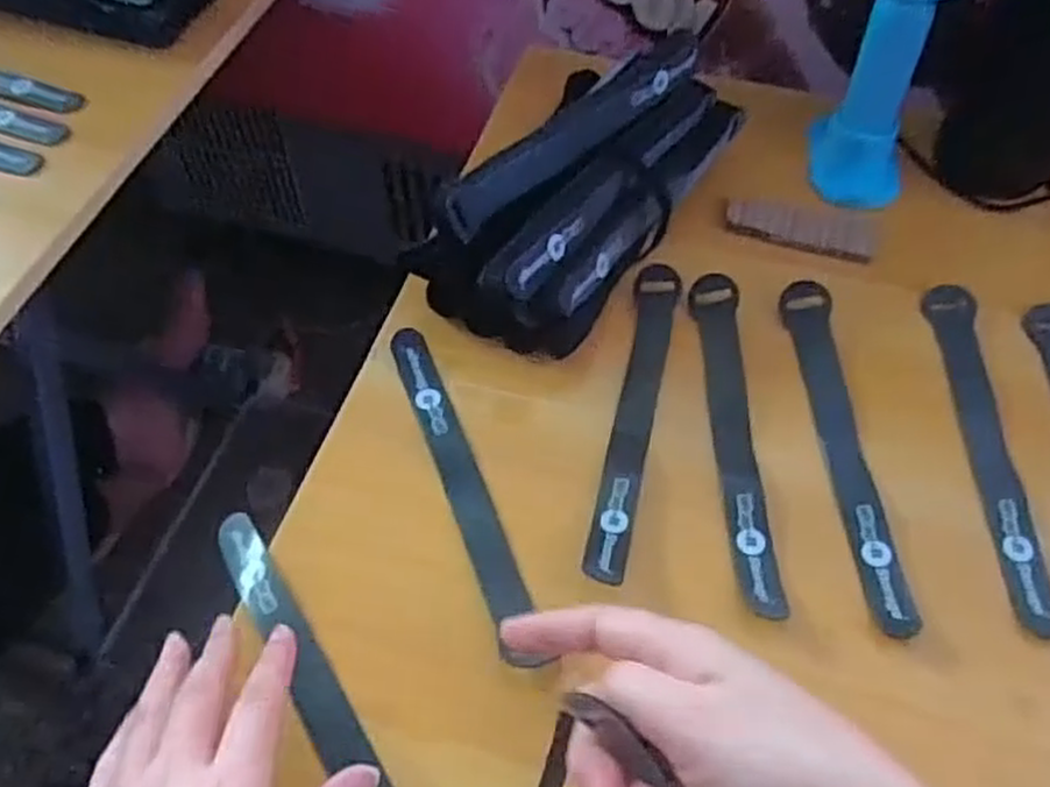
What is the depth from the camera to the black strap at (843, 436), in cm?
44.5
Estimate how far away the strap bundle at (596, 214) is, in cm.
51.2
